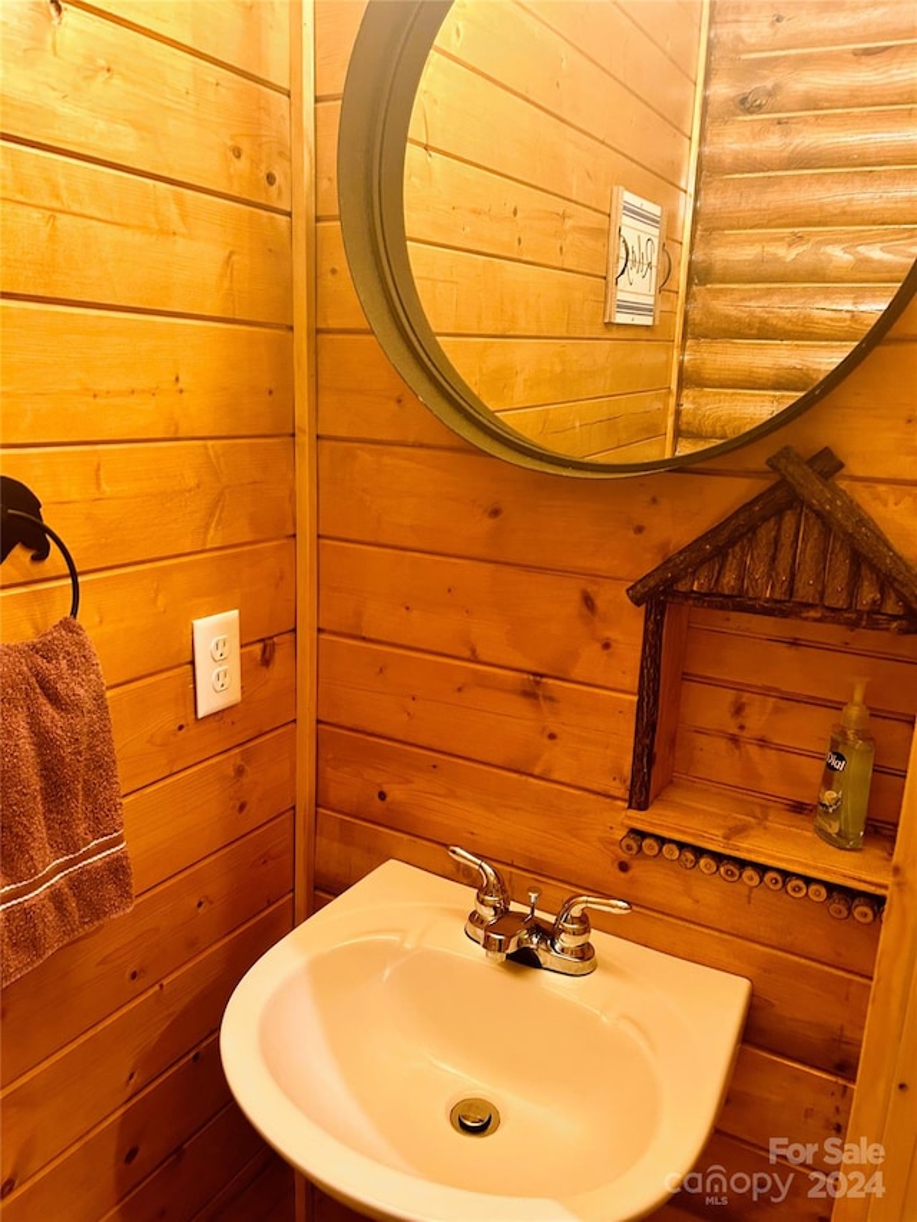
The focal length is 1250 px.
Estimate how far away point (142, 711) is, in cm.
131.5
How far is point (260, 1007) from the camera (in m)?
1.28
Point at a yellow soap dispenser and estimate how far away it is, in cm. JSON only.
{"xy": [847, 775], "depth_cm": 122.9}
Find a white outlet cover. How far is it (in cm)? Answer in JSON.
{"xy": [217, 662], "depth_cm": 139.4}
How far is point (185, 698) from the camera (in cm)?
136.7
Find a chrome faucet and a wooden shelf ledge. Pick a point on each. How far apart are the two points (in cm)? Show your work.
Chrome faucet: pixel (529, 926), depth ≈ 135.0 cm
Wooden shelf ledge: pixel (762, 835), depth ≈ 127.3 cm
Gap across the image ≈ 25.8 cm
Depth gap = 135.0 − 127.3 = 7.7 cm
Distance = √(gap across the image² + depth gap²) = √(25.8² + 7.7²) = 26.9 cm
